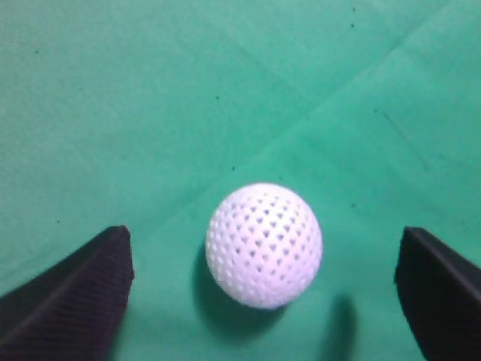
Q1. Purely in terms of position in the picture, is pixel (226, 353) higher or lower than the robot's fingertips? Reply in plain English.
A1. In the picture, pixel (226, 353) appears lower than the robot's fingertips.

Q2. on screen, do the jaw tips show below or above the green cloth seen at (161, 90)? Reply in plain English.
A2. In the frame, the jaw tips are below the green cloth seen at (161, 90).

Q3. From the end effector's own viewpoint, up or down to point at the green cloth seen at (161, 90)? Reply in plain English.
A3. To be aimed dead at the green cloth, I should move in my camera view up.

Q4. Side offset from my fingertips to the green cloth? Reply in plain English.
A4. Relative to the jaws, the side-to-side position of the green cloth is 42 mm left.

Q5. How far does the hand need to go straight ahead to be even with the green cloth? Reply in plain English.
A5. The forward offset of the green cloth from the gripper's fingertips along the tool axis is 57 mm.

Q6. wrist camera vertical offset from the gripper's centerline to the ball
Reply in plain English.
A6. The up/down offset of the ball from the tool axis, in the gripper's frame, is 1 mm up.

